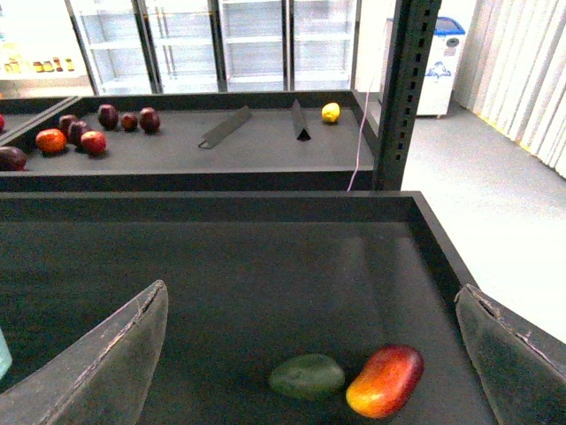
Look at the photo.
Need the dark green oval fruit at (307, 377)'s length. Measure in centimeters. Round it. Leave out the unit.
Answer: 10
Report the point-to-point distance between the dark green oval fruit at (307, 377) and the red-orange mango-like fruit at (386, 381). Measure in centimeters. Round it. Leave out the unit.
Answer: 10
